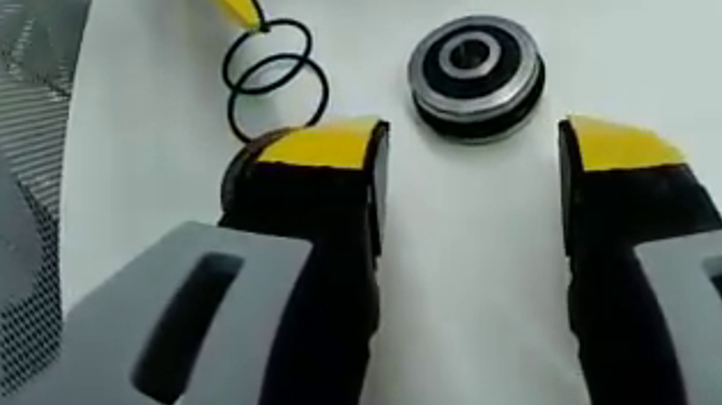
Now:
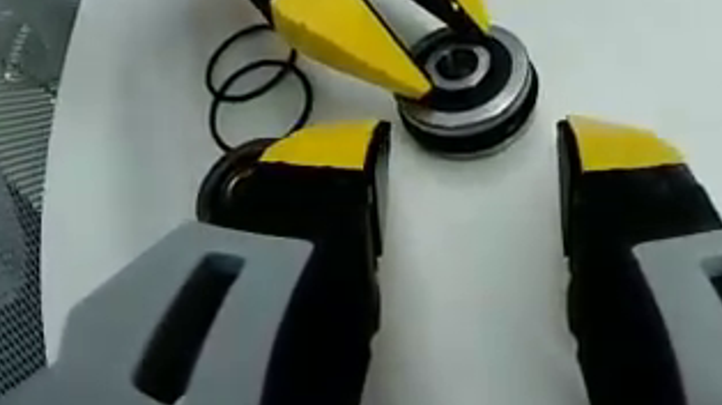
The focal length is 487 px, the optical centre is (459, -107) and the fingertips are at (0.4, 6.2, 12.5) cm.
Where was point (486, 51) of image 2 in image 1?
[496, 42]
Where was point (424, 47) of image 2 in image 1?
[438, 37]
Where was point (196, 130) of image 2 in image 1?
[215, 122]
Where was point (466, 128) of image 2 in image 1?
[477, 115]
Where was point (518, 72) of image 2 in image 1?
[526, 63]
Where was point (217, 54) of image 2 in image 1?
[233, 47]
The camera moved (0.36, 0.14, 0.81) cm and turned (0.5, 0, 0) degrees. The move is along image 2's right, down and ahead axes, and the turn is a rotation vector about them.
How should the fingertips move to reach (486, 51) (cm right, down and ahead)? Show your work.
Match in image 1: (496, 42)
Lens distortion: small
Without the rotation = (496, 42) rotated by (-0.5, 0, 0) degrees = (496, 47)
Disparity in x = 496 − 486 = 10 px
Pixels from centre = 496 − 459 = 37 px
Depth = (focal length × move right − pixels from centre × move ahead) / disparity = (487 × 0.36 − 37 × 0.81) / 10 = (175.32 − 29.97) / 10 = 145.35 / 10 = 14.5 cm
Right of the camera ≈ 0.8 cm
Down from the camera ≈ 4.9 cm
Offset = (right, down, depth) − fingertips = (0.8, 4.9, 14.5) − (0.4, 6.2, 12.5) = (0.4, -1.3, 2.0) cm
Would the fingertips close on that exact spot? no
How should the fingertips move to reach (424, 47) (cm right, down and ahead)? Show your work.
Match in image 1: (438, 37)
Lens distortion: small
Without the rotation = (438, 37) rotated by (-0.5, 0, 0) degrees = (438, 42)
Disparity in x = 438 − 424 = 14 px
Pixels from centre = 438 − 459 = -21 px
Depth = (focal length × move right − pixels from centre × move ahead) / disparity = (487 × 0.36 − (-21) × 0.81) / 14 = (175.32 − (-17.01)) / 14 = 192.33 / 14 = 13.7 cm
Right of the camera ≈ -1.0 cm
Down from the camera ≈ 4.5 cm
Offset = (right, down, depth) − fingertips = (-1.0, 4.5, 13.7) − (0.4, 6.2, 12.5) = (-1.4, -1.7, 1.2) cm
Would the fingertips close on that exact spot? maybe
